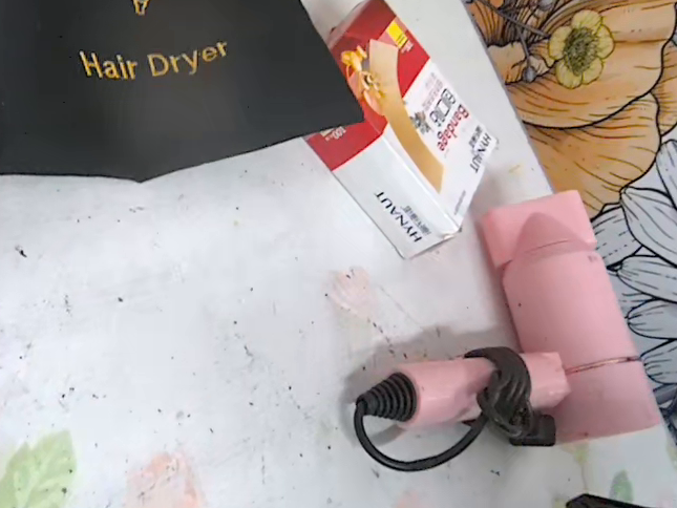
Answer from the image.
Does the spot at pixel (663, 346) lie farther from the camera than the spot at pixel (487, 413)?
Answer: yep
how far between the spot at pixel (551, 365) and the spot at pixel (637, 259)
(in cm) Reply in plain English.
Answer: Close to 29.8 centimeters.
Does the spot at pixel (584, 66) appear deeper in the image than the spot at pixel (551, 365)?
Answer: yep
